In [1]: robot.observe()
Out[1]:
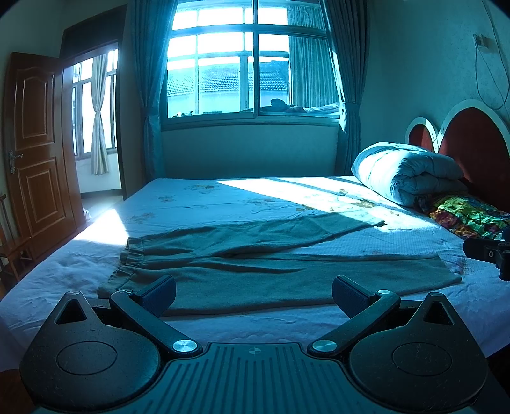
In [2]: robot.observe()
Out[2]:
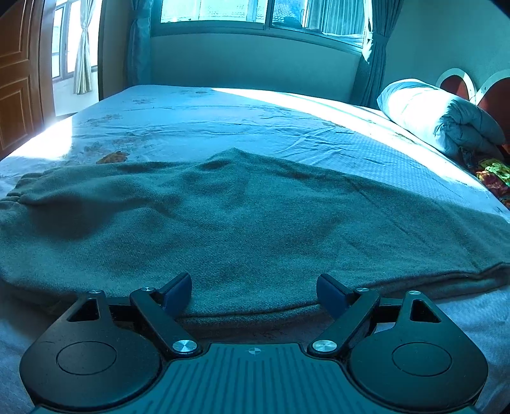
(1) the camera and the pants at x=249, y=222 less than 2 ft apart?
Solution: yes
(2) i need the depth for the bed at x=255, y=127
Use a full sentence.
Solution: The camera is separated from the bed at x=255, y=127 by 1.6 ft.
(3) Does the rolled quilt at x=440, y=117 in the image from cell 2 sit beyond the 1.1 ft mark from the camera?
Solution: yes
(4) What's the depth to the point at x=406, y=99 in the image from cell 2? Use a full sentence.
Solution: The camera is separated from the point at x=406, y=99 in the image from cell 2 by 2.6 ft.
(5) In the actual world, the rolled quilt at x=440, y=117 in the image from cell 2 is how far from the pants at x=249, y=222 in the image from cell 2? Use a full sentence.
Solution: In the real scene, the rolled quilt at x=440, y=117 in the image from cell 2 and the pants at x=249, y=222 in the image from cell 2 are separated by 2.8 ft, point to point.
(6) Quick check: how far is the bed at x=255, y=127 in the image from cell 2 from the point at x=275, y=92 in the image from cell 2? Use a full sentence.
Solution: Taking depth into account, the bed at x=255, y=127 in the image from cell 2 and the point at x=275, y=92 in the image from cell 2 are 2.2 ft apart.
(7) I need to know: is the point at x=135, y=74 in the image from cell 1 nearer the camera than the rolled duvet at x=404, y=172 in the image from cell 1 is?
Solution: no
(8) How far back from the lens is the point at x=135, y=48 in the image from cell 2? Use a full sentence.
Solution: The distance between the lens and the point at x=135, y=48 in the image from cell 2 is 3.6 ft.
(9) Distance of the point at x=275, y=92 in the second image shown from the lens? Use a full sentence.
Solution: The point at x=275, y=92 in the second image shown has a depth from the camera of 3.3 ft.
